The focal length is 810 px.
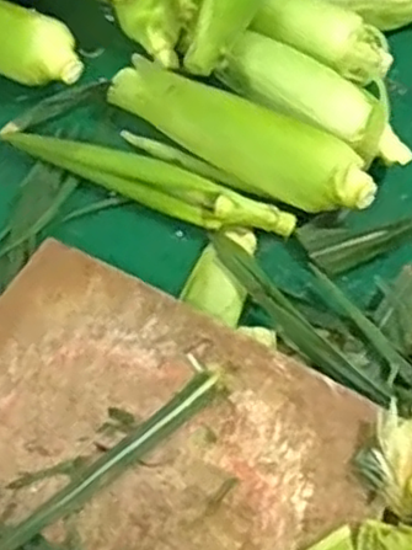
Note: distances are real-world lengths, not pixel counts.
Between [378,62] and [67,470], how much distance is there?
400 millimetres

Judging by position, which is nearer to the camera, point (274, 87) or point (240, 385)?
point (240, 385)

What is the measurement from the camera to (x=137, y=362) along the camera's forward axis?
55.9 centimetres

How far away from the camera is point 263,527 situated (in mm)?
503

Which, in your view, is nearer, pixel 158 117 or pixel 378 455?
pixel 378 455

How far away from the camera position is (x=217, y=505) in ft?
1.678

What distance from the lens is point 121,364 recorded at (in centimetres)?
55.9

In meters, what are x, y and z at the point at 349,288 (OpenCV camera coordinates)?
(0.106, 0.009, 0.607)

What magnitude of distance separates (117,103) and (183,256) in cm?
14.4

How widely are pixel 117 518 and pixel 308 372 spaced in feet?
0.506

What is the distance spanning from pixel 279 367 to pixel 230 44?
271 millimetres

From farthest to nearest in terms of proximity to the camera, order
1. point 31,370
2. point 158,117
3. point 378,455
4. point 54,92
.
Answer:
point 54,92 > point 158,117 > point 31,370 > point 378,455

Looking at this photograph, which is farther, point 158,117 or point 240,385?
point 158,117

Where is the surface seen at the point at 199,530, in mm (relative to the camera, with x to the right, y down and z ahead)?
(-4, 155, 505)

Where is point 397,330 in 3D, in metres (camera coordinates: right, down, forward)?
(0.132, 0.037, 0.567)

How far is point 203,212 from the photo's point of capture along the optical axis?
62.3 cm

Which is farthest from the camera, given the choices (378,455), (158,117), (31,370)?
(158,117)

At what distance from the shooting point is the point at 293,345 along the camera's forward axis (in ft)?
1.905

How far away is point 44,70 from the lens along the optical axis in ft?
2.202

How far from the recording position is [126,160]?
24.54 inches

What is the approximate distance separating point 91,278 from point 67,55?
20.3cm

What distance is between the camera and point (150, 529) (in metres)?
0.504

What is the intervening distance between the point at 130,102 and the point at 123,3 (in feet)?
0.317
